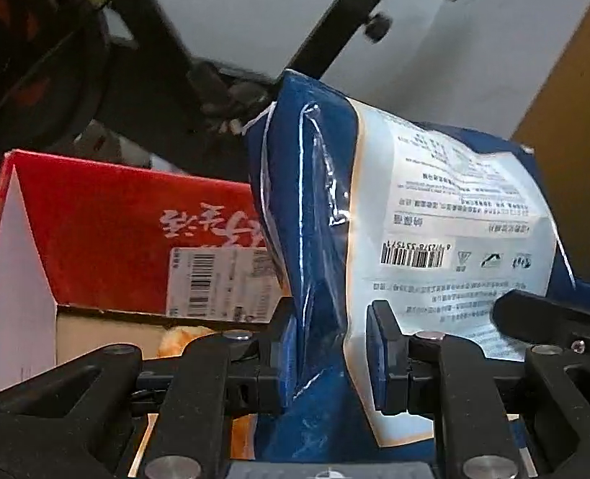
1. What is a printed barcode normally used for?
A barcode is normally scanned to identify a product.
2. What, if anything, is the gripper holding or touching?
The gripper is holding a glossy blue package with a white printed label.
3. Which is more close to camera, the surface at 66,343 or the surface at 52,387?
The surface at 52,387.
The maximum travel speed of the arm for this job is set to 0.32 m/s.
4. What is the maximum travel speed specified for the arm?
0.32 m/s
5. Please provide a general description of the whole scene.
A black gripper is in the foreground with a glossy blue package bearing a white printed label between its fingers. Behind and below it is an open red box with a barcode label and something orange inside. The background contains dark equipment and a grey surface.
